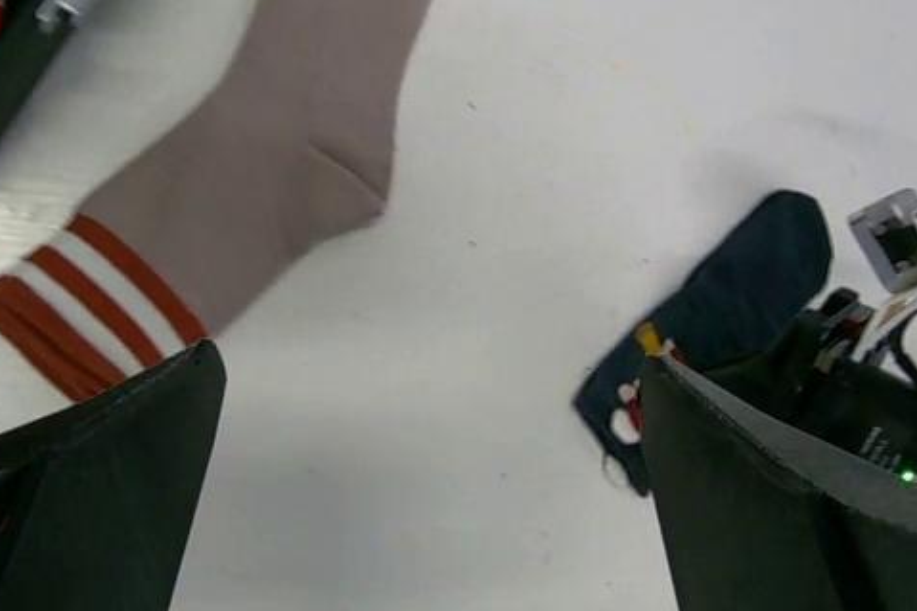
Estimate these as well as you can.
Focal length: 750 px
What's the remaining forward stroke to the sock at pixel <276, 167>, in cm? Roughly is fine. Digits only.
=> 18
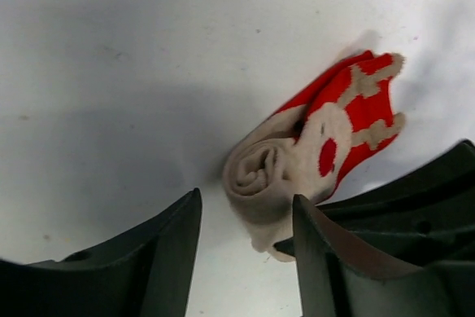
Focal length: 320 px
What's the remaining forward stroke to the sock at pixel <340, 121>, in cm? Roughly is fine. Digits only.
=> 5
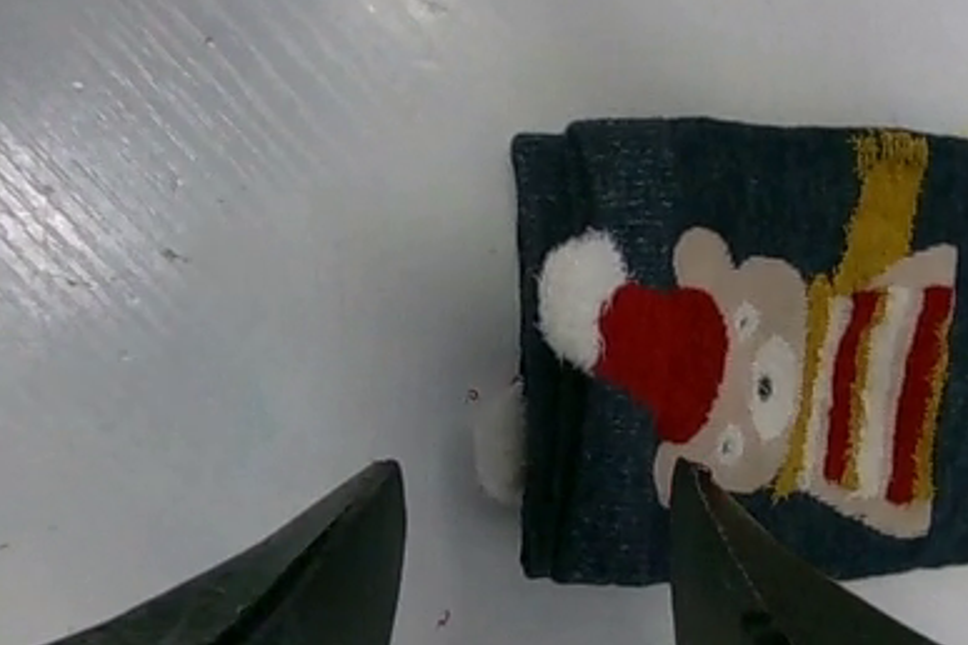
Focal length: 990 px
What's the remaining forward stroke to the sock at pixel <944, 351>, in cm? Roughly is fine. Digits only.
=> 4
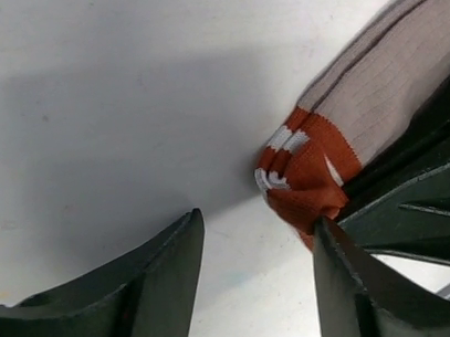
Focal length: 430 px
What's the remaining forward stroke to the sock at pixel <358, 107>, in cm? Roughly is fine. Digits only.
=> 4
